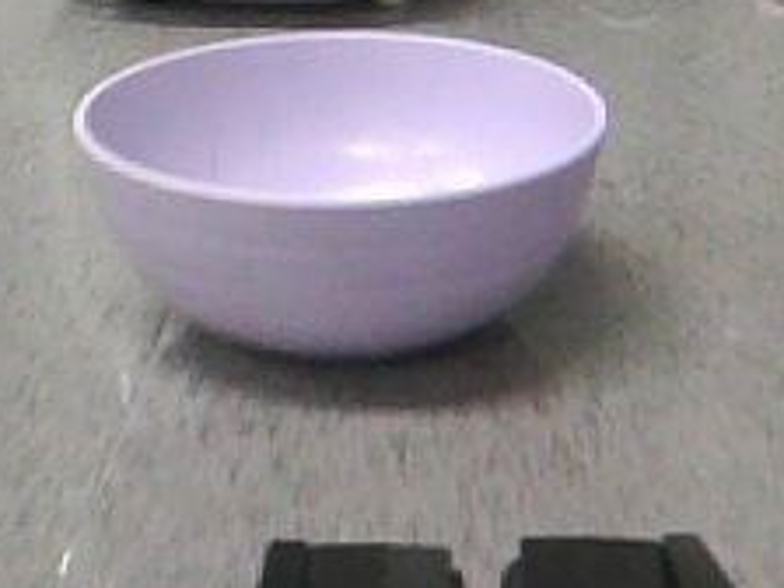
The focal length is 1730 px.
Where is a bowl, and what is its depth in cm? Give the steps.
Location: (285, 243)
Edges: (103, 194), (586, 194)
Apparent size = 586 − 103 = 483 px
Physical size ≈ 11.3 cm
Depth = focal length × physical size ÷ apparent size = 1730 × 11.3 ÷ 483 = 40.5 cm
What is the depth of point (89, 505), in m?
0.37
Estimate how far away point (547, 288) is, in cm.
47.8
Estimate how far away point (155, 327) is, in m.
0.45
